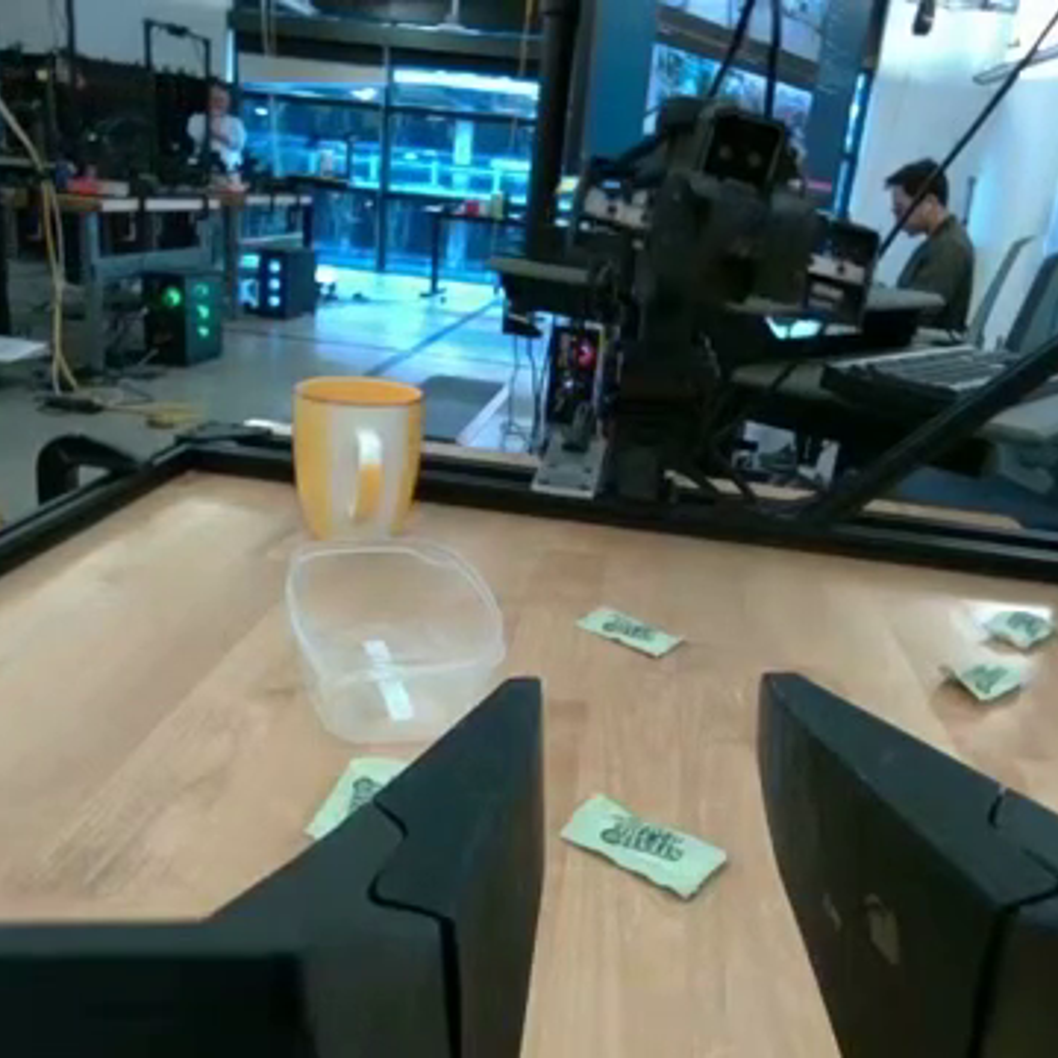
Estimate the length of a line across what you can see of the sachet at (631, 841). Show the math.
Physical size ≈ 6.2 cm
Edges: (571, 815), (713, 878)
Apparent size = √((713 − 571)² + (878 − 815)²) = 155 px
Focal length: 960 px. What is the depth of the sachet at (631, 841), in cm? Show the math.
Depth = focal length × physical size ÷ apparent size = 960 × 6.2 ÷ 155 = 38.4 cm
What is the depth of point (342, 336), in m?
4.67
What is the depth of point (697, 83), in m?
1.21
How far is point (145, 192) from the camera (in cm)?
398.2
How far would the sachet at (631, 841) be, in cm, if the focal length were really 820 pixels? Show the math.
Depth = focal length × physical size ÷ apparent size = 820 × 6.2 ÷ 155 = 32.8 cm
